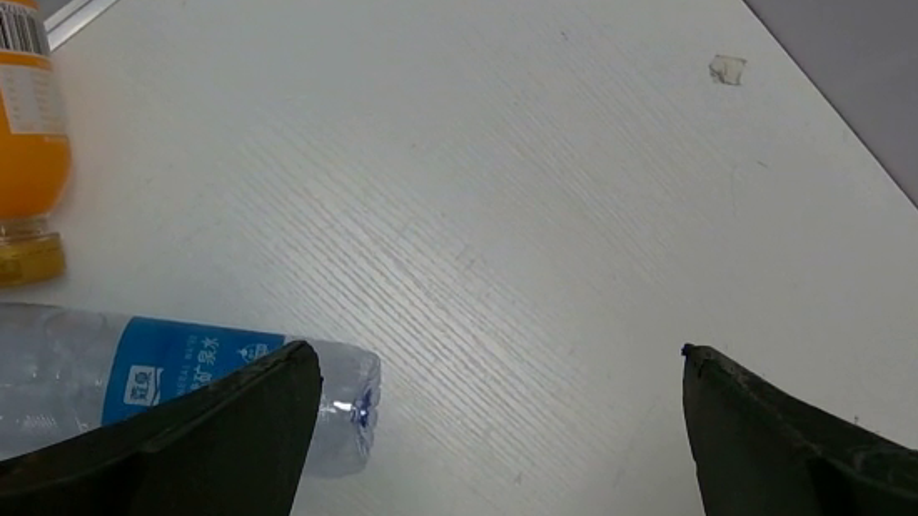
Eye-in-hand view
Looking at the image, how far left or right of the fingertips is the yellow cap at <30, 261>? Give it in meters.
0.203 meters to the left.
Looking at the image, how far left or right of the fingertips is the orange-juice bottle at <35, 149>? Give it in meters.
0.192 meters to the left.
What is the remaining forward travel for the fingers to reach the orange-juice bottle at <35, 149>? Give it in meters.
About 0.125 meters.
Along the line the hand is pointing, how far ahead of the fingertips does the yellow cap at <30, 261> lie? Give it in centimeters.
About 9.8 centimeters.
